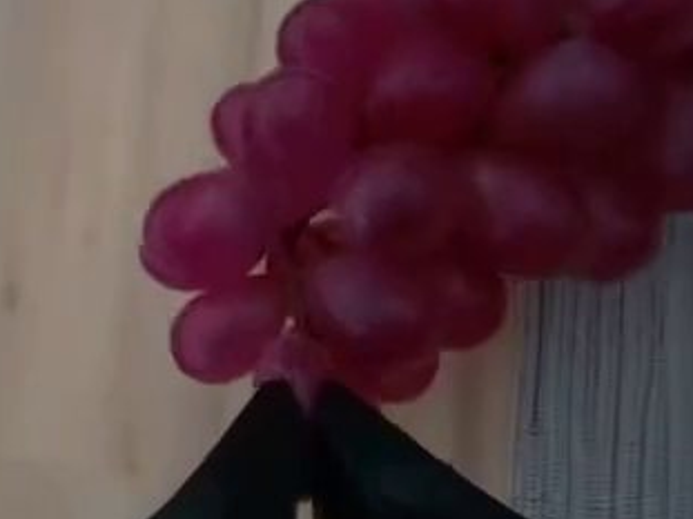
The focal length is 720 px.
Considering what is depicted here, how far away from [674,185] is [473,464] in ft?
0.209

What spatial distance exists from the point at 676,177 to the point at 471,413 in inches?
2.31

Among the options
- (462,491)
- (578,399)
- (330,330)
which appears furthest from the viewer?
(578,399)

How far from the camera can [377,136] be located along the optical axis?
4.53 inches

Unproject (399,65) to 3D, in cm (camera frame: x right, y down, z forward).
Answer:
(0.8, -2.9, 11.3)

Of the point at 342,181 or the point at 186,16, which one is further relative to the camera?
the point at 186,16

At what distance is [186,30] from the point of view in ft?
0.607

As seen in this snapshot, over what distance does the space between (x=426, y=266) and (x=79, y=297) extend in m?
0.105

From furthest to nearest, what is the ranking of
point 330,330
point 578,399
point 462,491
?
point 578,399 > point 330,330 > point 462,491

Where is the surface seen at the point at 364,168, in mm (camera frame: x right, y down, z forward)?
(2, -14, 110)

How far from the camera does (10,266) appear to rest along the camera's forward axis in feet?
0.610

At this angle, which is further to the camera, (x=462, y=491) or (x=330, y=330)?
(x=330, y=330)

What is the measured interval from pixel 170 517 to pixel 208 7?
15.2 cm

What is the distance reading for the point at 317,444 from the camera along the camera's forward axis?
88 millimetres

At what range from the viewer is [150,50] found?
187mm

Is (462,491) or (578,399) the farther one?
(578,399)

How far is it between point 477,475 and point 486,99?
0.073 m

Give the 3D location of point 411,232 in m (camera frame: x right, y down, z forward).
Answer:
(0.009, -0.004, 0.108)

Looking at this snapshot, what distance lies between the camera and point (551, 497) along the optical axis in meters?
0.140

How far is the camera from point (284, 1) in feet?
0.584

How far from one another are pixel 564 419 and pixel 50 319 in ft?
0.409

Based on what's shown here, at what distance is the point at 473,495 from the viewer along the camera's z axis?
0.235ft

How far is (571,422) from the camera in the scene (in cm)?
14.2
